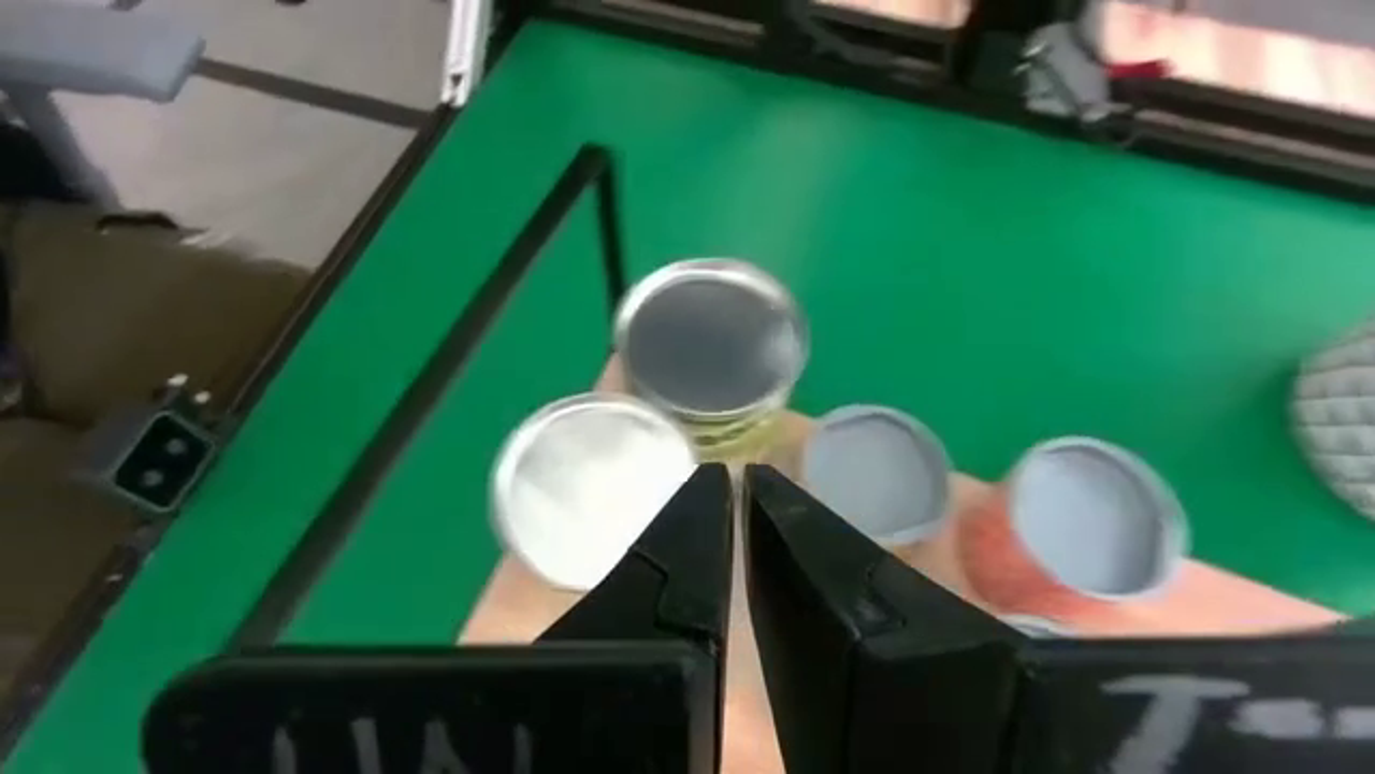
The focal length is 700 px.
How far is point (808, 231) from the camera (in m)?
0.458
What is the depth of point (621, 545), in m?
0.219
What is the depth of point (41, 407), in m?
0.665
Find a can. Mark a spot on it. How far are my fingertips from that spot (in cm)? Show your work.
Where the fingertips would meet: pixel (750, 501), depth ≈ 10.9 cm
Can: pixel (714, 342), depth ≈ 25.3 cm
Forward = object depth − fingertip depth = 25.3 − 10.9 = 14.4 cm
Right of the fingertips ≈ 0.1 cm
Down from the fingertips ≈ -3.3 cm
Straight-line distance = √(forward² + right² + down²) = √(14.4² + 0.1² + (-3.3)²) = 14.8 cm
